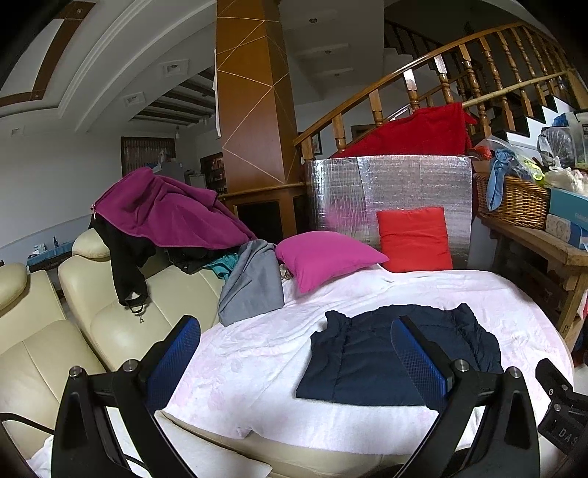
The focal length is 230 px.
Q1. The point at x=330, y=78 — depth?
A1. 123.9 in

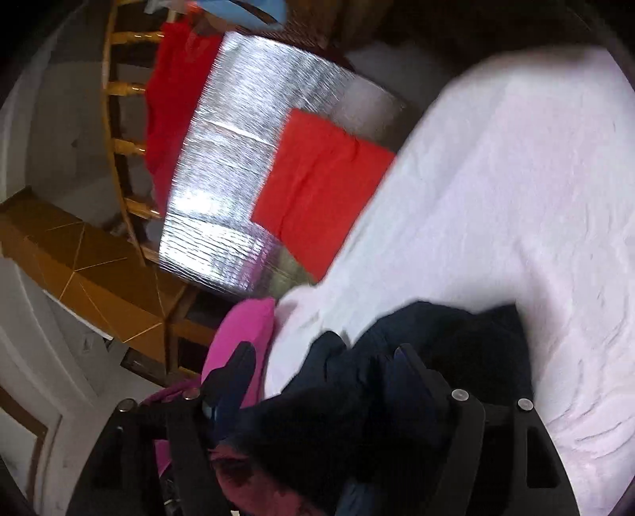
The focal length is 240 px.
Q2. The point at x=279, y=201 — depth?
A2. 27.0 in

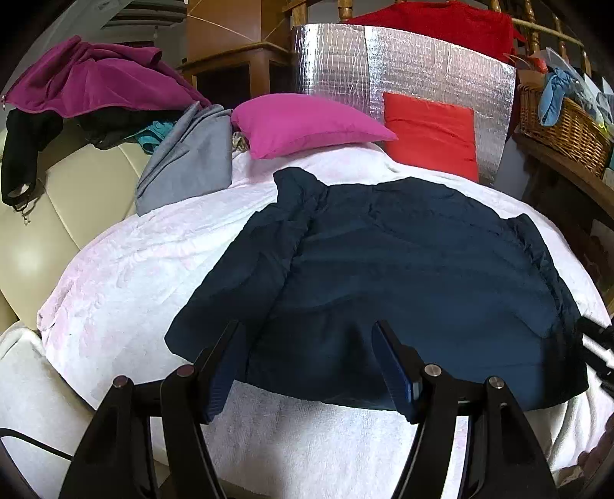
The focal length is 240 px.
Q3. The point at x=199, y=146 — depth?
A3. 21.1 in

